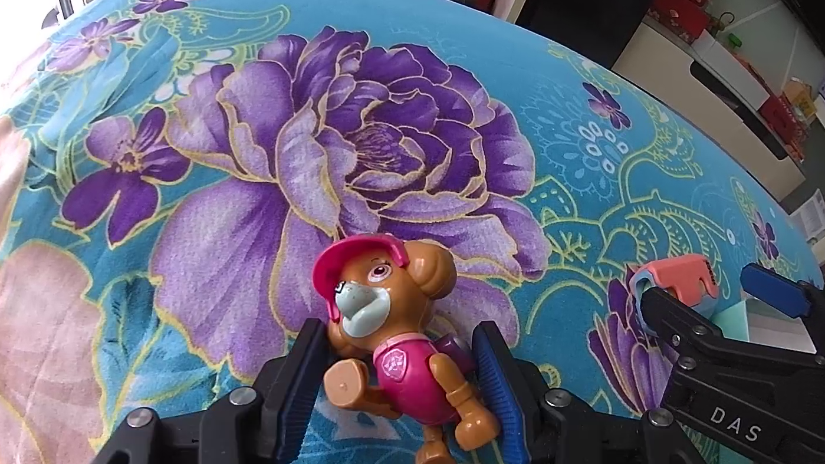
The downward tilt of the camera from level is 57°.
